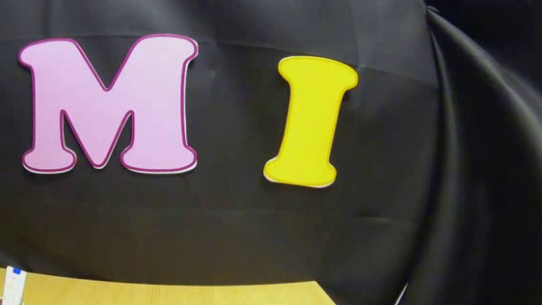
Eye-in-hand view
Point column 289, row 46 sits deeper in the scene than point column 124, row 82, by 102 mm.
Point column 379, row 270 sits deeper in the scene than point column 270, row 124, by 163 mm.
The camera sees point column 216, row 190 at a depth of 648 mm.
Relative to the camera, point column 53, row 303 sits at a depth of 478 mm.
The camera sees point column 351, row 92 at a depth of 689 mm.
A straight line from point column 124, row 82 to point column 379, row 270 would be 857 mm long.
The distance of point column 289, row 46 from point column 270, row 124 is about 195 mm.
